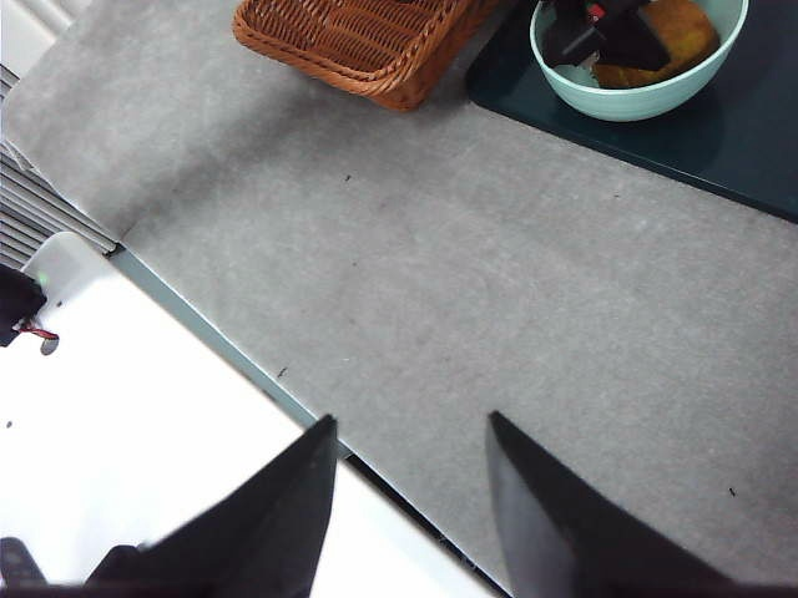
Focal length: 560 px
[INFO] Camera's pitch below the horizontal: 59°
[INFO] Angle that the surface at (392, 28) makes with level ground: 1°
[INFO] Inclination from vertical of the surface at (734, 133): 88°
